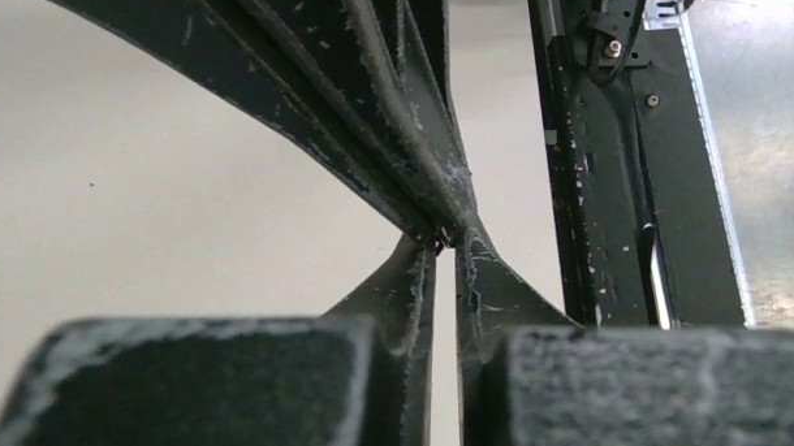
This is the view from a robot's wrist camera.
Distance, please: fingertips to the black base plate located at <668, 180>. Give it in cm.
Roughly 35.2 centimetres.
